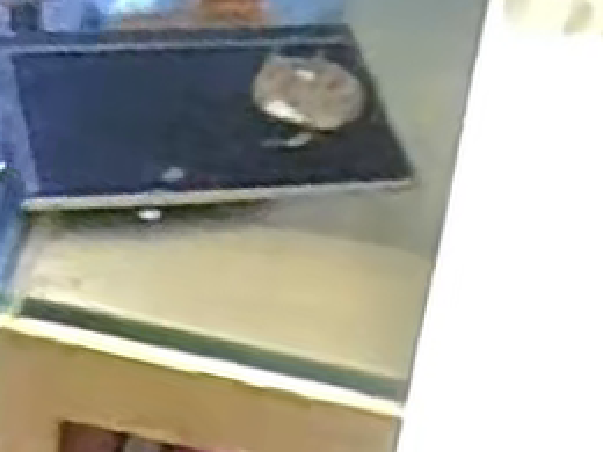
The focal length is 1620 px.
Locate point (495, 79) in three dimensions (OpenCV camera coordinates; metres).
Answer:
(0.046, -0.035, 0.391)

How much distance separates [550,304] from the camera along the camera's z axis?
1.187ft

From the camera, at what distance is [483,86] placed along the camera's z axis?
0.389 m

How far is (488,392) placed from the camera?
35.1 cm

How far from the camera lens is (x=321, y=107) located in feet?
1.454

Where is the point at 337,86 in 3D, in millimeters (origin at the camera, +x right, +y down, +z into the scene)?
(10, -38, 451)

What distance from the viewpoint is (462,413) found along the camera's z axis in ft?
1.143

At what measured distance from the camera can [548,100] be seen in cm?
38.9

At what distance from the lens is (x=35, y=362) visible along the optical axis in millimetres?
401

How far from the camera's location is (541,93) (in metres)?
0.389

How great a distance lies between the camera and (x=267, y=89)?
0.444 m

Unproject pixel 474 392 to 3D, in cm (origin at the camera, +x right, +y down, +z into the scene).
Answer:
(3.7, 3.6, 35.1)

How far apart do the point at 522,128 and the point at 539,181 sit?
0.015 m
